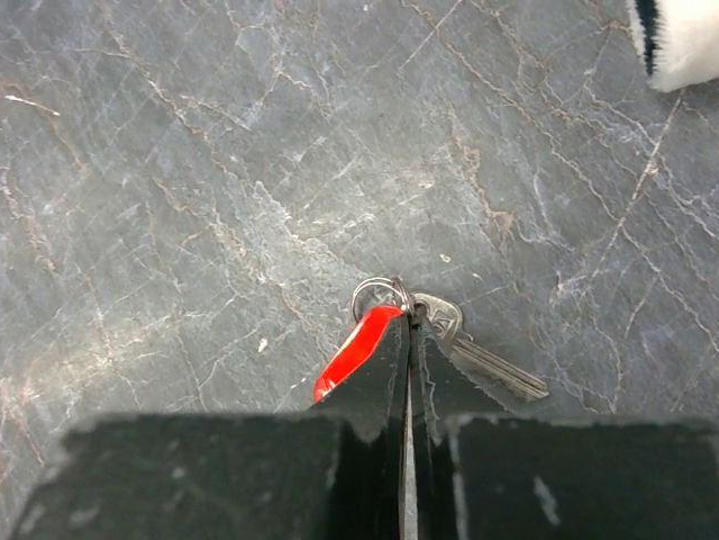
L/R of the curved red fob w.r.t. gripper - Left.
